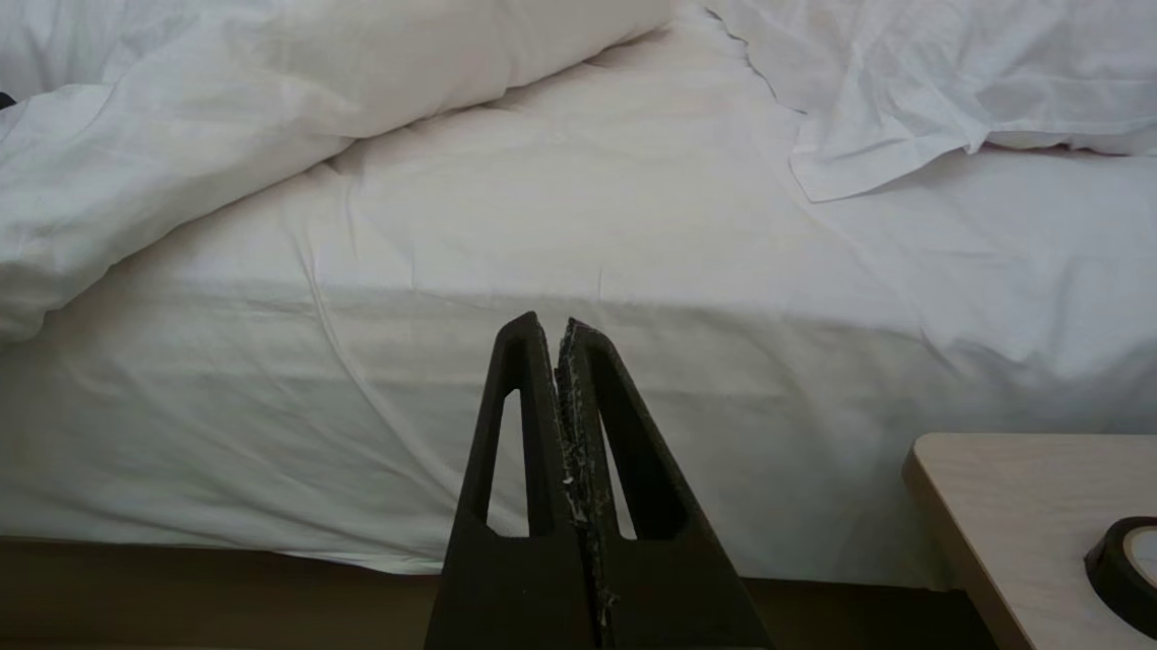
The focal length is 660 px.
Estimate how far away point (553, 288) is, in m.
0.383
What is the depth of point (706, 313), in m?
0.374
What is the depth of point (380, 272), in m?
0.401
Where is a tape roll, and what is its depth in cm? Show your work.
Position in the image: (1113, 560)
Endpoints: (1120, 520), (1120, 616)
Apparent span = 616 − 520 = 96 px
Real span ≈ 4.3 cm
Distance = focal length × real span ÷ apparent span = 660 × 4.3 ÷ 96 = 29.6 cm
